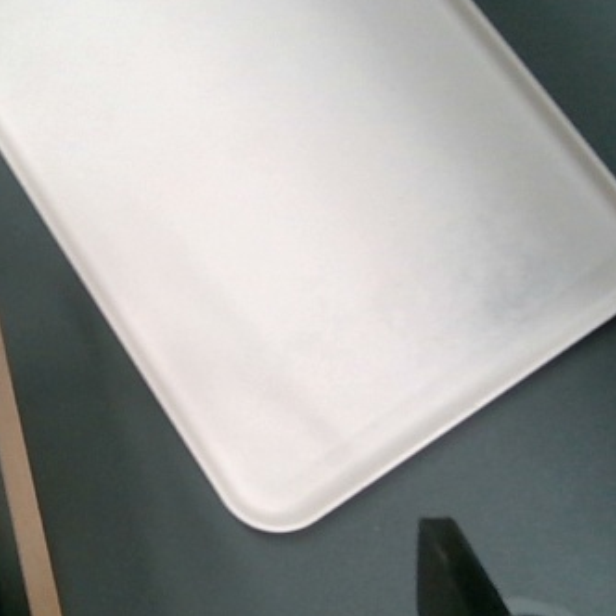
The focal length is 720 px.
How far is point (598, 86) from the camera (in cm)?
40.1
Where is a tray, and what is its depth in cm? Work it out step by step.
Pixel: (336, 223)
Opposite edges: (87, 284), (479, 13)
Apparent span = √((479 − 87)² + (284 − 13)²) = 477 px
Real span ≈ 27.5 cm
Distance = focal length × real span / apparent span = 720 × 27.5 / 477 = 41.5 cm
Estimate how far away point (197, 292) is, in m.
0.408
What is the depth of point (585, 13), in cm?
40.7
